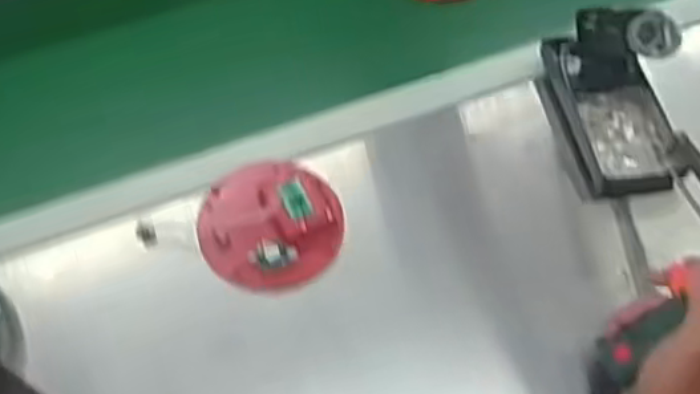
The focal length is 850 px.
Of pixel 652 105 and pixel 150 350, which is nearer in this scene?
pixel 150 350

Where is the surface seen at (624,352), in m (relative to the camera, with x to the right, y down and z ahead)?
(0.191, 0.108, 0.626)

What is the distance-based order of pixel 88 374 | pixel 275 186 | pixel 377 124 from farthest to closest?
pixel 377 124 → pixel 275 186 → pixel 88 374

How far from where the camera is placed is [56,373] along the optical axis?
2.100 feet

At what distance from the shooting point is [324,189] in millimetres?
733

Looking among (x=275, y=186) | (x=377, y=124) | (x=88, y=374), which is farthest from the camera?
(x=377, y=124)

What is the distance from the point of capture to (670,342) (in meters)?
0.597

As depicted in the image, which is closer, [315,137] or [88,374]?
[88,374]

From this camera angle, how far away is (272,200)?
71.4 centimetres

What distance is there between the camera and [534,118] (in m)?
0.793

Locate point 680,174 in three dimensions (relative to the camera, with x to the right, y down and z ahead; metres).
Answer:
(0.256, -0.019, 0.695)

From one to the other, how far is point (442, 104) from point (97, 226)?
336 mm

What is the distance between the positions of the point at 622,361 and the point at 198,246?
0.332 metres

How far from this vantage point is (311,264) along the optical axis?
69.1 centimetres

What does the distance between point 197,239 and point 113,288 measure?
3.13 inches

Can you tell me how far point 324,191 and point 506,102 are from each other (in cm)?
19.5

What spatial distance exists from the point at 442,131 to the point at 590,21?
0.159 meters

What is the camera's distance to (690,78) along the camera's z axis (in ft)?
2.709

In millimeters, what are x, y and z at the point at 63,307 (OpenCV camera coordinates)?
(-233, 90, 669)

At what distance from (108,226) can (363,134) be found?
250 mm

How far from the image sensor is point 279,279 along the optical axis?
0.682 meters

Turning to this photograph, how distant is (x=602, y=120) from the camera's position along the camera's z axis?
77.0 cm
